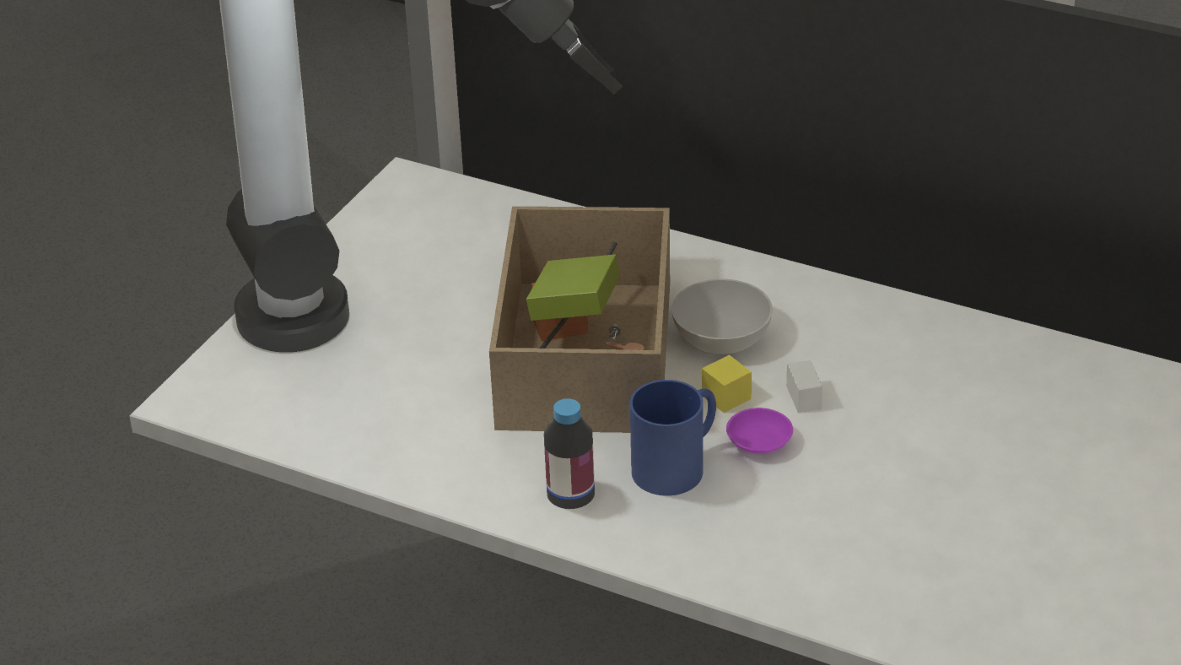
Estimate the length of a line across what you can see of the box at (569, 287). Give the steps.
Actual size: about 10.6 cm
Edge pixels: (530, 292), (615, 283)
Size in the image = sqrt((615 - 530)^2 + (292 - 283)^2) = 85 px
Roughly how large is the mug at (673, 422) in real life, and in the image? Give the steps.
Actual size: about 13.2 cm
Edge pixels: (673, 380), (673, 494)
Size in the image = 494 - 380 = 114 px
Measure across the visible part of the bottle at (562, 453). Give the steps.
Actual size: about 5.3 cm
Edge pixels: (545, 454), (592, 452)
Size in the image = sqrt((592 - 545)^2 + (454 - 452)^2) = 47 px
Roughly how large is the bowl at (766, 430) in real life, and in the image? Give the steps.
Actual size: about 7.8 cm
Edge pixels: (726, 430), (792, 430)
Size in the image = 792 - 726 = 66 px
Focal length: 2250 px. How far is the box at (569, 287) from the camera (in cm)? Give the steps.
Depth = focal length * actual size / size in the image = 2250 * 10.6 / 85 = 280.6 cm
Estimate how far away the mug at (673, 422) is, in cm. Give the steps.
Depth = focal length * actual size / size in the image = 2250 * 13.2 / 114 = 260.5 cm
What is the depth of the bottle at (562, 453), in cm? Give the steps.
Depth = focal length * actual size / size in the image = 2250 * 5.3 / 47 = 253.7 cm
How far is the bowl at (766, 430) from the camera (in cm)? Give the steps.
Depth = focal length * actual size / size in the image = 2250 * 7.8 / 66 = 265.9 cm
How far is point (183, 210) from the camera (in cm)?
465.1
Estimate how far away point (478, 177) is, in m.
3.40
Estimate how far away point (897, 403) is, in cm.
271.1
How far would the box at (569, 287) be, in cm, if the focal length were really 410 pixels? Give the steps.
Depth = focal length * actual size / size in the image = 410 * 10.6 / 85 = 51.1 cm
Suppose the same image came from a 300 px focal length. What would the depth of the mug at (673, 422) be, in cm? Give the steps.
Depth = focal length * actual size / size in the image = 300 * 13.2 / 114 = 34.7 cm
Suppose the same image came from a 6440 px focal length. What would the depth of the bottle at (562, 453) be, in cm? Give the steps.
Depth = focal length * actual size / size in the image = 6440 * 5.3 / 47 = 726.2 cm
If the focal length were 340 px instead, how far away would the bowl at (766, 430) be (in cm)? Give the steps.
Depth = focal length * actual size / size in the image = 340 * 7.8 / 66 = 40.2 cm
